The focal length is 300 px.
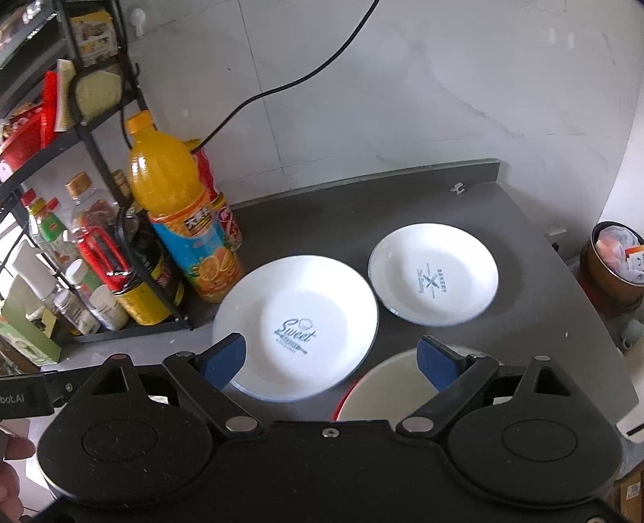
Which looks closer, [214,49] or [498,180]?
[214,49]

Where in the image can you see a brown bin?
(616, 266)

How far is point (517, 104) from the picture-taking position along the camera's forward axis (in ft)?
1.40

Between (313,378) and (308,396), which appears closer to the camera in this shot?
(308,396)

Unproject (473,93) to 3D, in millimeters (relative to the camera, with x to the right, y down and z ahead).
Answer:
(248, -298, 412)

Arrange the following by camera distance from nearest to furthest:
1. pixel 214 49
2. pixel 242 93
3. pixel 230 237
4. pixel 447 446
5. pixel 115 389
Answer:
pixel 447 446
pixel 115 389
pixel 214 49
pixel 242 93
pixel 230 237

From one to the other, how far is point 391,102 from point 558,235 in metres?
0.69

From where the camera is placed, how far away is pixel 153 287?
32.8 cm

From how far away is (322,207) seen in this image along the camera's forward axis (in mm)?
530

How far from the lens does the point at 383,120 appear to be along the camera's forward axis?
1.451 ft

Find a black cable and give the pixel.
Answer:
(282, 89)

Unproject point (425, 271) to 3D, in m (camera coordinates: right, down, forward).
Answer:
(0.133, 0.008, 0.405)

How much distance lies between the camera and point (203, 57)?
1.051 feet

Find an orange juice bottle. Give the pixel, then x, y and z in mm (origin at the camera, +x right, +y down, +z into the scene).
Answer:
[181, 217], at (-171, -56, 311)

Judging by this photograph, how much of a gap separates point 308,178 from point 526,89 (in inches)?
18.03

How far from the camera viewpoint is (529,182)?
1.857ft

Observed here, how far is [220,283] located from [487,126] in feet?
1.75

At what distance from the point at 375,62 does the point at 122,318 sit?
1.864 feet

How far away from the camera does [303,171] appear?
0.49 meters

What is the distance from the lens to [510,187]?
0.57 meters
